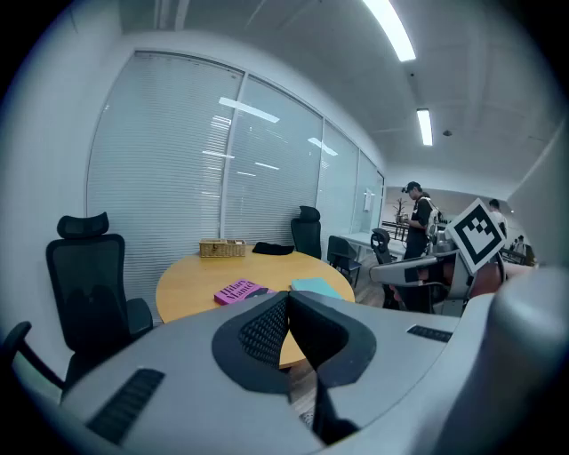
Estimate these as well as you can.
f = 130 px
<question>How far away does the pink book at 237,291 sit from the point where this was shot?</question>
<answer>46.4 centimeters</answer>
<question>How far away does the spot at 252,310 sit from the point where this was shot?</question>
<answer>7.6 centimeters</answer>
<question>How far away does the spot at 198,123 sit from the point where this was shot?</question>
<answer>74.3 centimeters</answer>
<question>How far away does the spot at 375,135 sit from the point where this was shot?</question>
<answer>266.4 centimeters</answer>
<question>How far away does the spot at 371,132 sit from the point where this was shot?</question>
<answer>259.5 centimeters</answer>
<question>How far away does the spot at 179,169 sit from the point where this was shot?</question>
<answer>74.9 centimeters</answer>
